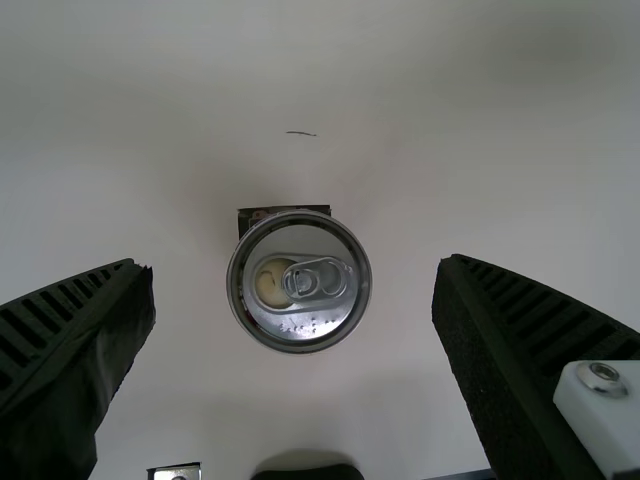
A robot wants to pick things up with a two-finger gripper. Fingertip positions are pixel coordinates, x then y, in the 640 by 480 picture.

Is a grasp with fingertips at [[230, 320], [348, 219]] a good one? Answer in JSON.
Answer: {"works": true}

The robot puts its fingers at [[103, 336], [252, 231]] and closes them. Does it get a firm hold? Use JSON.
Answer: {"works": false, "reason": "finger_hits_object"}

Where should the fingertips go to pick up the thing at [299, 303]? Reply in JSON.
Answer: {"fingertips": [[224, 329], [363, 223]]}

